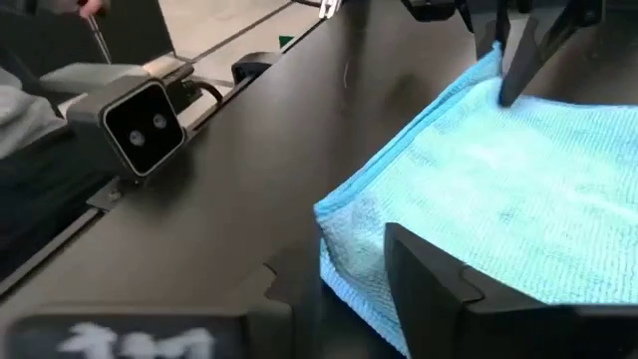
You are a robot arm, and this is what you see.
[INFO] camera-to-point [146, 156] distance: 185 millimetres
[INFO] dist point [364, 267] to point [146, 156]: 138 millimetres
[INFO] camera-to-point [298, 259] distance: 76 millimetres
